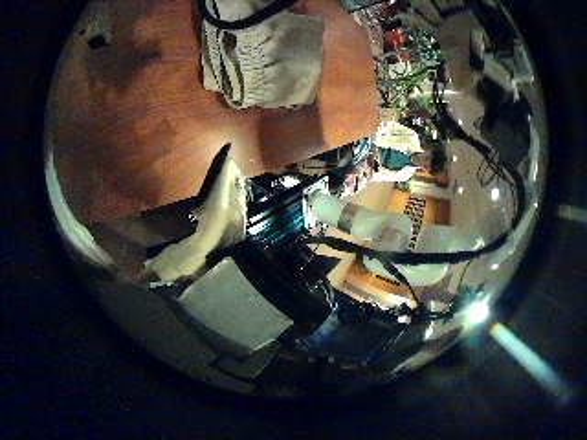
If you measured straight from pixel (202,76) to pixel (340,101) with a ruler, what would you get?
approx. 38.4 centimetres
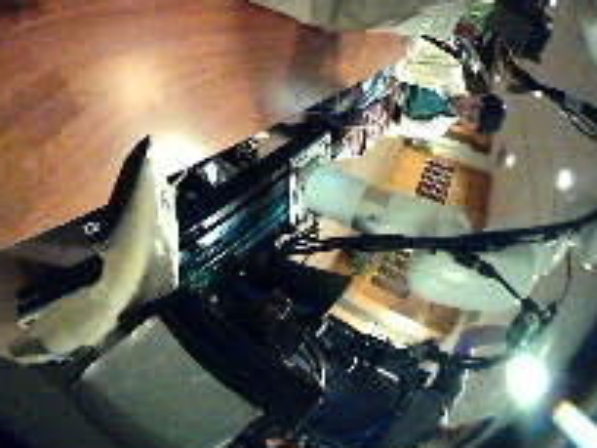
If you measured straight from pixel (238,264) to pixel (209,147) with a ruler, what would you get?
approx. 29.0 centimetres
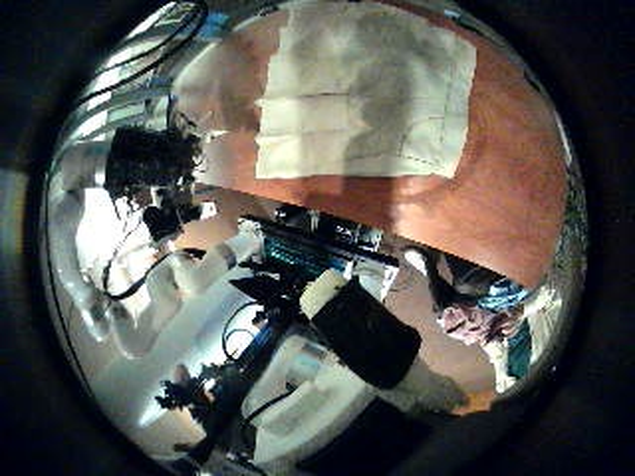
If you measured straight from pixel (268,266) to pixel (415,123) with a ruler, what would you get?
approx. 64.1 centimetres
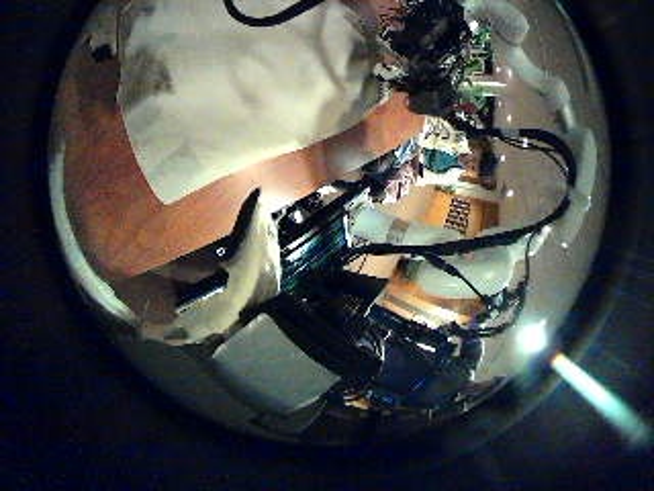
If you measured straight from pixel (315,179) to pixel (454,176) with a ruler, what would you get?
approx. 120.0 centimetres
